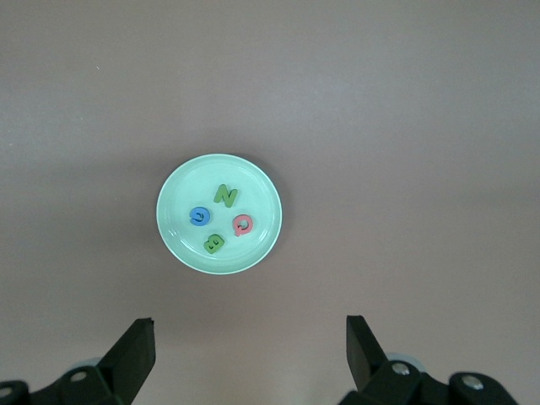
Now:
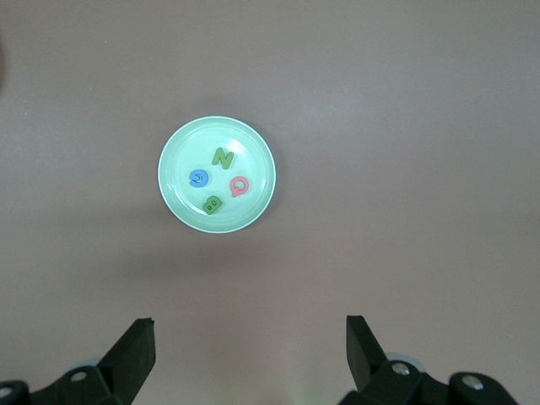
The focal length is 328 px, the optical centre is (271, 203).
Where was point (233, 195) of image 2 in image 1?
[236, 234]
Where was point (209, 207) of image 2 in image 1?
[211, 246]
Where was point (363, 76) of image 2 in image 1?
[378, 111]
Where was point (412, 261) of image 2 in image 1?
[419, 301]
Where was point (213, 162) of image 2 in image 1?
[215, 200]
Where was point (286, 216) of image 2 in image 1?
[291, 255]
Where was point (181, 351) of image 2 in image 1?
[180, 386]
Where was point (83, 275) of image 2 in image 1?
[77, 312]
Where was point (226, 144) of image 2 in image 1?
[229, 181]
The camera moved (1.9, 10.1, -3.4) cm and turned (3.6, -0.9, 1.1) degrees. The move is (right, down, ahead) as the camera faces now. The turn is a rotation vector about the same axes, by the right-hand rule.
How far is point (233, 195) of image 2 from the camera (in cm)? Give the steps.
Match in image 1: (236, 234)
Lens distortion: small
Corrected for the turn = (236, 234) rotated by (-3.6, 0.9, -1.1) degrees = (242, 256)
Parallax in y = 256 - 195 = 61 px
Pixels from centre = 256 - 203 = 53 px
Depth = (focal length · move down - pixels from centre · move ahead) / parallax = (328 · 10.1 - 53 · (-3.4)) / 61 = (3312.8 - (-180.2)) / 61 = 3493 / 61 = 57.3 cm
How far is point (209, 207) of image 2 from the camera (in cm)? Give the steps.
Match in image 1: (211, 246)
Lens distortion: small
Corrected for the turn = (211, 246) rotated by (-3.6, 0.9, -1.1) degrees = (217, 268)
Parallax in y = 268 - 207 = 61 px
Pixels from centre = 268 - 203 = 65 px
Depth = (focal length · move down - pixels from centre · move ahead) / parallax = (328 · 10.1 - 65 · (-3.4)) / 61 = (3312.8 - (-221)) / 61 = 3533.8 / 61 = 57.9 cm
